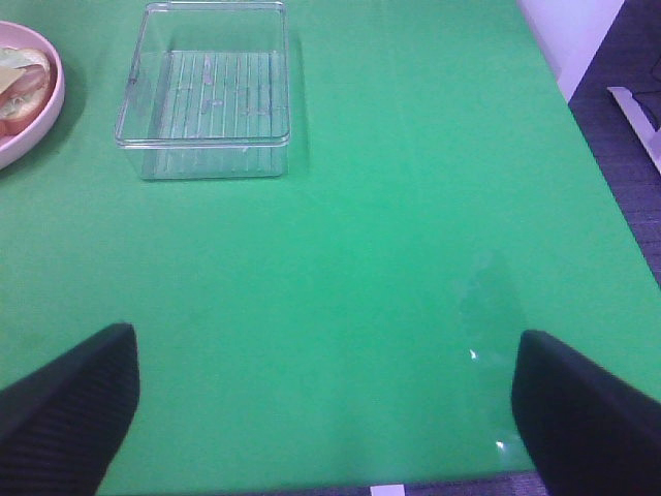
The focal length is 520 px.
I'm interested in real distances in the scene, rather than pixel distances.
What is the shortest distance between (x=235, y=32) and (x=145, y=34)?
8.7cm

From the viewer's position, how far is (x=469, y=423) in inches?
12.80

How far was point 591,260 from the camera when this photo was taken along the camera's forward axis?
0.400 m

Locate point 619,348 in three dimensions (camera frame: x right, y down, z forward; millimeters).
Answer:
(198, 81, 359)

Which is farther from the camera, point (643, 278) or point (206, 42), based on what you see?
point (206, 42)

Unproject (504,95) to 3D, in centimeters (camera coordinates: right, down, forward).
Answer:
(17.0, -13.2, 50.9)

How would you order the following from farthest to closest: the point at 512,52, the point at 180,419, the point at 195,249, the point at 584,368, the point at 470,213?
the point at 512,52
the point at 470,213
the point at 195,249
the point at 180,419
the point at 584,368

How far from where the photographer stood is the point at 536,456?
0.111 m

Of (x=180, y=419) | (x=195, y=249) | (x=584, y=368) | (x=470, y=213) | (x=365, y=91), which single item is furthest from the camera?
(x=365, y=91)

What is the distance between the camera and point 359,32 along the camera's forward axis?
557 millimetres

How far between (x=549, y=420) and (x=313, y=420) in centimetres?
23.7

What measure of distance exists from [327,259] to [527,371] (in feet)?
0.912

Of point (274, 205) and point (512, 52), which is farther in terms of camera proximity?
point (512, 52)

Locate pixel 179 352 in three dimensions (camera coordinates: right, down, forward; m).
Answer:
(-0.100, 0.081, 0.342)

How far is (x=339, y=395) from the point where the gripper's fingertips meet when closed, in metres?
0.223

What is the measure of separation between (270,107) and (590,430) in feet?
1.409

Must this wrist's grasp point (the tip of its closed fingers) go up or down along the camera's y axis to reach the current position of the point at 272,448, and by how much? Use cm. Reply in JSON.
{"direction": "down", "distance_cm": 9.9}

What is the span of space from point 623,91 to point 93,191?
1.367 metres

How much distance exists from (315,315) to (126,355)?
0.256m

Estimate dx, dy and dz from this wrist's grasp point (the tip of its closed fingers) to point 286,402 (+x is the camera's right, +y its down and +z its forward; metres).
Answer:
(-0.028, 0.077, 0.206)

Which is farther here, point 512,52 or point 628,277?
point 512,52

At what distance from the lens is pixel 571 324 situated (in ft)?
1.207

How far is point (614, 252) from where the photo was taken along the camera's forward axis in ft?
1.329

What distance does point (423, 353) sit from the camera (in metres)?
0.350

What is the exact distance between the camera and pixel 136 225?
1.306 ft

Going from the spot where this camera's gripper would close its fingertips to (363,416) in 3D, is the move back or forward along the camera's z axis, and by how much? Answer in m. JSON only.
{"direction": "forward", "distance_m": 0.204}

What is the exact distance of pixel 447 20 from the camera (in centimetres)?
57.9
